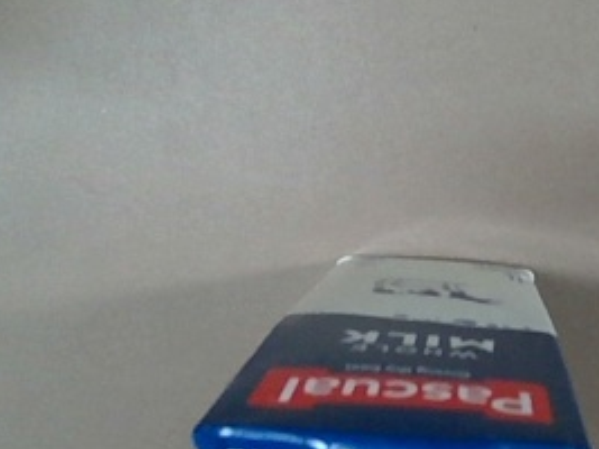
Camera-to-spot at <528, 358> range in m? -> 0.191 m, roughly.
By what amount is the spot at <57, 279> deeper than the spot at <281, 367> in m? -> by 0.180 m
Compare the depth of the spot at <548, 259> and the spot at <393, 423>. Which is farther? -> That's the spot at <548, 259>.
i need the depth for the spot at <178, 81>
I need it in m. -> 0.342 m or so.
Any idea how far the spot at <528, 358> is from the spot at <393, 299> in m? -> That's roughly 0.057 m.
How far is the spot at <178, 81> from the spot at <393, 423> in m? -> Approximately 0.216 m.
